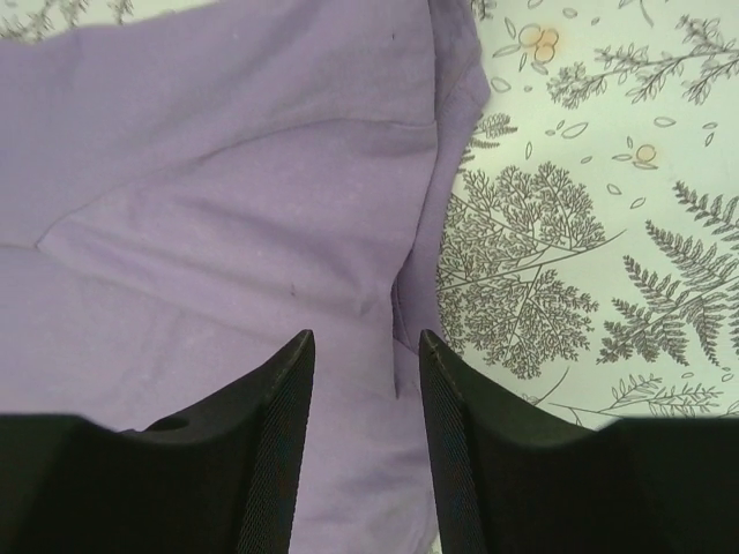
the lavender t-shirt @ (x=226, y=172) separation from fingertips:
137mm.
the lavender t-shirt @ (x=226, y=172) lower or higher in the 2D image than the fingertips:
Higher.
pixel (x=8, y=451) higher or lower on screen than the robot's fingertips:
Lower.
